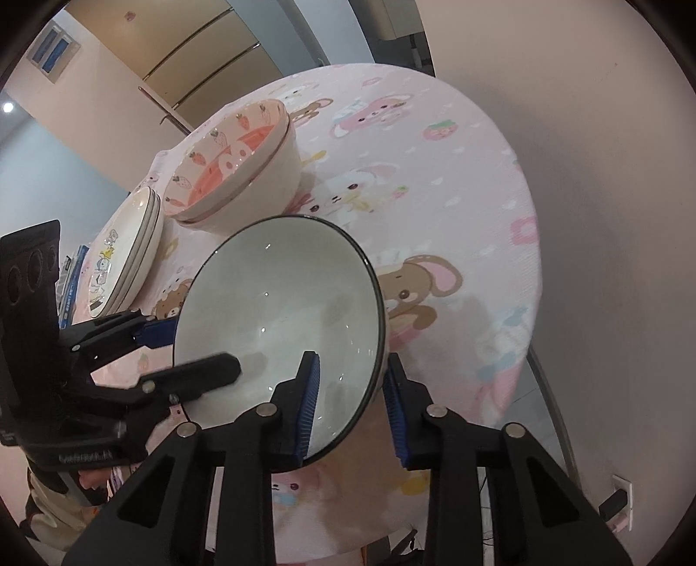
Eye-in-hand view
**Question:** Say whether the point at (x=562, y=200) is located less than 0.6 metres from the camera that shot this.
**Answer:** yes

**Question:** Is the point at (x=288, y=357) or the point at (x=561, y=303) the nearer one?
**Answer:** the point at (x=288, y=357)

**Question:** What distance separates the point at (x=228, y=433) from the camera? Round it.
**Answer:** 0.07 metres

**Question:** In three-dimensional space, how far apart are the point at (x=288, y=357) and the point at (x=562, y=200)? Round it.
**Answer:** 0.40 metres

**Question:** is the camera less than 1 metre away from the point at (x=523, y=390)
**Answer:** yes

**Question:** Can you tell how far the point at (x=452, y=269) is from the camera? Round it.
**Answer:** 0.15 metres

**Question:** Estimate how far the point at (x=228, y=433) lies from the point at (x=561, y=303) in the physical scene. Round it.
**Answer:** 0.55 metres

